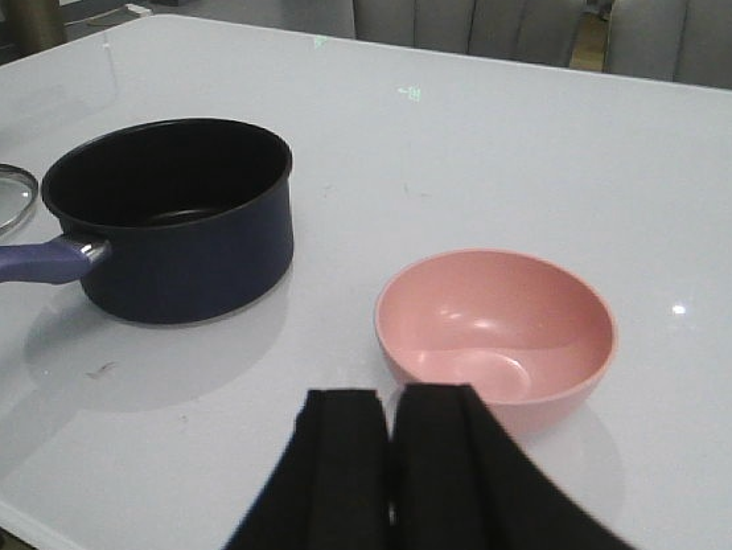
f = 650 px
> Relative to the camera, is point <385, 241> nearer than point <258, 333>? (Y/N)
N
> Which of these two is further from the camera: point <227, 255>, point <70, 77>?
point <70, 77>
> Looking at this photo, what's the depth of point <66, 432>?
approx. 0.384 m
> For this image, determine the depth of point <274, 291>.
approx. 0.486 m
